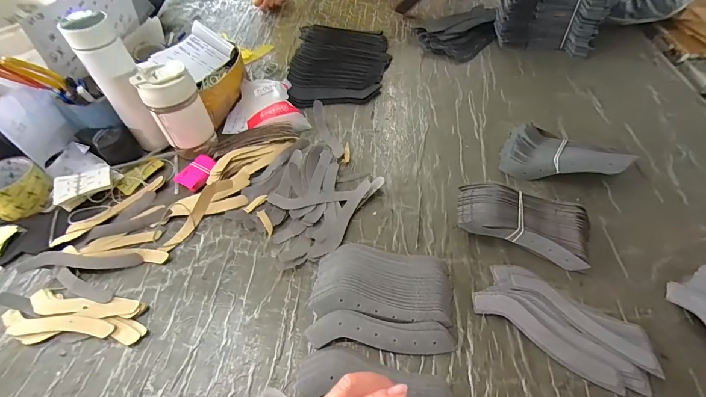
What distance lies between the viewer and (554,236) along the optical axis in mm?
452

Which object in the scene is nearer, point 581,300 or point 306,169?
point 581,300

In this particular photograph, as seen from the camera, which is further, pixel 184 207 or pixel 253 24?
pixel 253 24

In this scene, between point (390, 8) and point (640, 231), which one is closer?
point (640, 231)

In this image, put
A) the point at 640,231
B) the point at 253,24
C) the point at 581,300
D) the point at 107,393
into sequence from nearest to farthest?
the point at 107,393
the point at 581,300
the point at 640,231
the point at 253,24

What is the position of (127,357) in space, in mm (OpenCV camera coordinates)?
(-270, 191, 403)

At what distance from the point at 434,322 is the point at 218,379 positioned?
25.8cm

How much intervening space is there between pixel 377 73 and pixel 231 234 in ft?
1.525

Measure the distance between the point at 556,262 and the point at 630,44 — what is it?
668 millimetres

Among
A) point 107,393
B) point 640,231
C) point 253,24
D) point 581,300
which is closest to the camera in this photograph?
point 107,393

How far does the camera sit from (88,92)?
54.8 cm

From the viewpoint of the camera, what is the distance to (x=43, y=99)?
55.2 centimetres

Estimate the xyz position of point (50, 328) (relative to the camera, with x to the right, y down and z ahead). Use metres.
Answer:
(-0.381, 0.163, 0.424)

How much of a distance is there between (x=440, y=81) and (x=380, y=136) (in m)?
0.224

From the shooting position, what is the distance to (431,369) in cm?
38.0

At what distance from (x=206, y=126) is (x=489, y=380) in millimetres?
564

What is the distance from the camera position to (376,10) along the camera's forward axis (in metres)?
0.945

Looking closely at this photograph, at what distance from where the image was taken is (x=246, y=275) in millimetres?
466

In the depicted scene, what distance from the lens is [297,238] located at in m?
0.500

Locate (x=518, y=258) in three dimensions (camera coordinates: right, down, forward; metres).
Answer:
(0.228, 0.082, 0.462)

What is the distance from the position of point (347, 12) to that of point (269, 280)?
0.805 meters

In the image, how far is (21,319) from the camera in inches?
17.22

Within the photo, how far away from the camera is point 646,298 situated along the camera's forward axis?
419 millimetres
